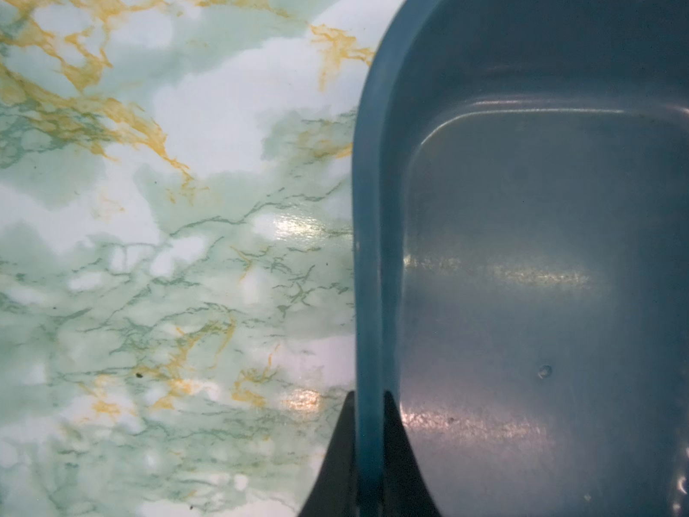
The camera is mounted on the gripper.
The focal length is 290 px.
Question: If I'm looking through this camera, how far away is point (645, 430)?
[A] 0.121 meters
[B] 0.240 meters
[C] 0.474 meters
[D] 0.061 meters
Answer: A

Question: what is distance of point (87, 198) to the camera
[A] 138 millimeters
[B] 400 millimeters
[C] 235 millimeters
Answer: A

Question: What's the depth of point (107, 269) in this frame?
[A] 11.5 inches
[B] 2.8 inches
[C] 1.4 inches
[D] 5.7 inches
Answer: D

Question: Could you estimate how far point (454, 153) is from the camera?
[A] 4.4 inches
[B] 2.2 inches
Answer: A

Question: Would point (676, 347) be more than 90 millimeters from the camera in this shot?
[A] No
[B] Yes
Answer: B

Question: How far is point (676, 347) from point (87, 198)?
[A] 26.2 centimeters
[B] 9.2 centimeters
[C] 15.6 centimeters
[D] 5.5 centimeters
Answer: A

